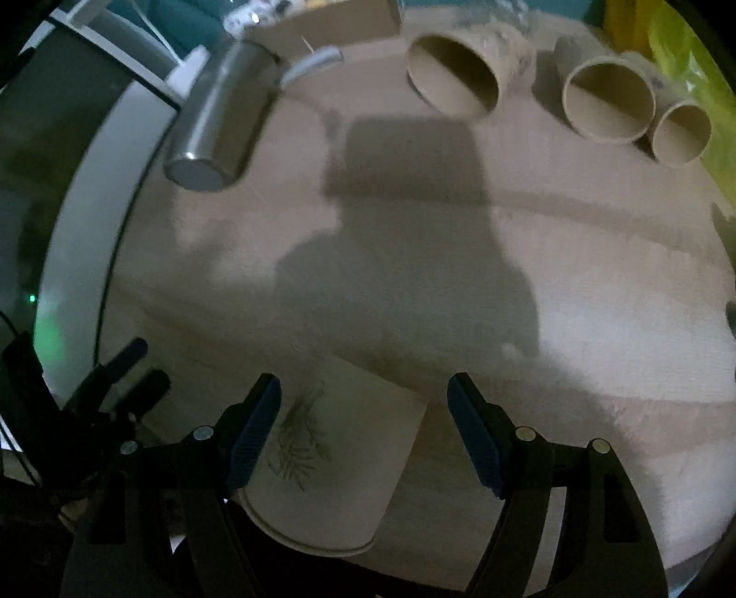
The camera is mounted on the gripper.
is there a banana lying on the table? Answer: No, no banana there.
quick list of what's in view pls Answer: A pale cup with a plant print, a metal cylinder, three open tan tubes, some yellow plastic and black gripper fingers, all on or around a wood-look table.
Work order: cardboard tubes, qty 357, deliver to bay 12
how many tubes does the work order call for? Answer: It calls for 357 cardboard tubes.
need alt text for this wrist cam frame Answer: A dim view of a gripper above a wood-look table, with a pale cup between its fingers and other cylinders further back.
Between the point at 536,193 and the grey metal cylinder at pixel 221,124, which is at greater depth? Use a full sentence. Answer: Between the point at 536,193 and the grey metal cylinder at pixel 221,124, the one lying at greater depth is the grey metal cylinder at pixel 221,124.
